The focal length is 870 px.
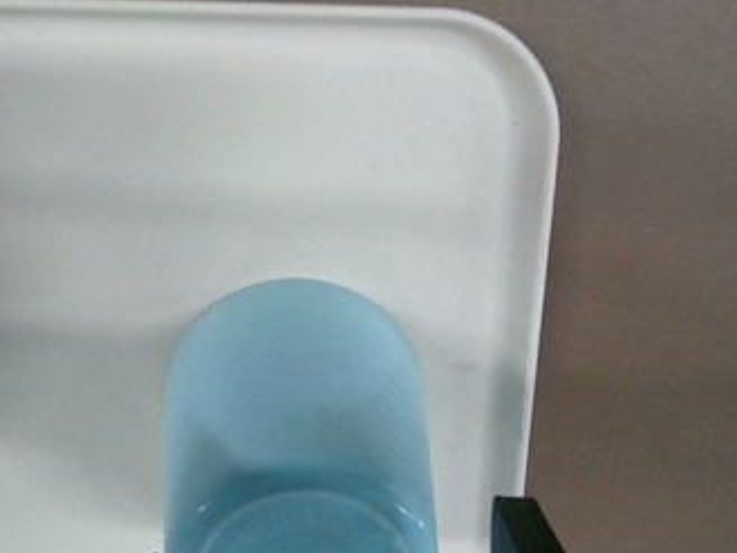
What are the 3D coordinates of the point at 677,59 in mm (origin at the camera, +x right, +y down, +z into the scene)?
(85, -60, 242)

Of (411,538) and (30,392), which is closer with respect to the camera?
(411,538)

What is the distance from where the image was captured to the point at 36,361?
244mm

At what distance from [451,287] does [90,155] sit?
4.23 inches

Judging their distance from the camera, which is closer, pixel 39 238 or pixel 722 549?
pixel 39 238

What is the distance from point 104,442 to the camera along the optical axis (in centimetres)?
25.4

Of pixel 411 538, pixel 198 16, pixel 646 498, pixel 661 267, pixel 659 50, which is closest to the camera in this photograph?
pixel 411 538

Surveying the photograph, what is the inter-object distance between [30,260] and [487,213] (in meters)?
0.13

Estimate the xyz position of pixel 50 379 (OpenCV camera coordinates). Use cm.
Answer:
(-9.2, 3.0, 24.7)

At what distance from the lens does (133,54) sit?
0.22 meters

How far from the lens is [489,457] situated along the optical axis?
271 mm

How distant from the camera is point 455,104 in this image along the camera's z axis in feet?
0.77

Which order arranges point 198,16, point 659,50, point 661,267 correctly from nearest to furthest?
point 198,16 → point 659,50 → point 661,267

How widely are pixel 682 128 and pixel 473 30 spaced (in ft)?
0.22

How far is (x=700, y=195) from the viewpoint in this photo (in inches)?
10.07

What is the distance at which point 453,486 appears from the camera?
0.893ft

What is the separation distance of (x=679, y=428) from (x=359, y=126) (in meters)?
0.14

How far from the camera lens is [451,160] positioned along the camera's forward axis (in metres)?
0.24

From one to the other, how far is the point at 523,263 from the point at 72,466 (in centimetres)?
14.4

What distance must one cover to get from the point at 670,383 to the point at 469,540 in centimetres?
7.7

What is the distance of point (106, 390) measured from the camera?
250 mm

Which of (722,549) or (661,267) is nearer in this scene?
(661,267)

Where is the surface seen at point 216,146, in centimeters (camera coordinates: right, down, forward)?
(-4.2, -3.5, 23.2)
